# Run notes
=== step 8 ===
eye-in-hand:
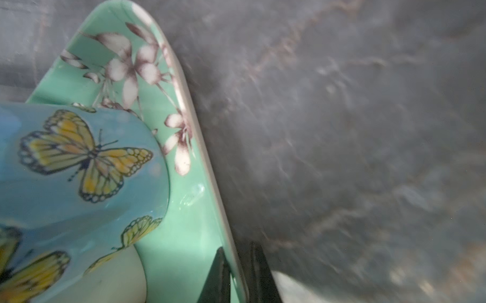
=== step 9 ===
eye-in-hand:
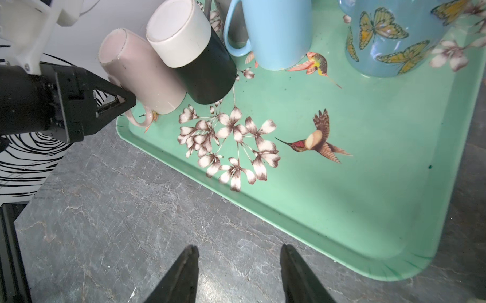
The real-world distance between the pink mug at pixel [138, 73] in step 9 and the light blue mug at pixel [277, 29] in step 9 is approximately 187 millimeters.
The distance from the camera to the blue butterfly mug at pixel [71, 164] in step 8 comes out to 67 millimeters.
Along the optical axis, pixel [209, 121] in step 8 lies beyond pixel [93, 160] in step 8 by 23 millimeters.
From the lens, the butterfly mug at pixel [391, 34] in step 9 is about 166 millimeters away.
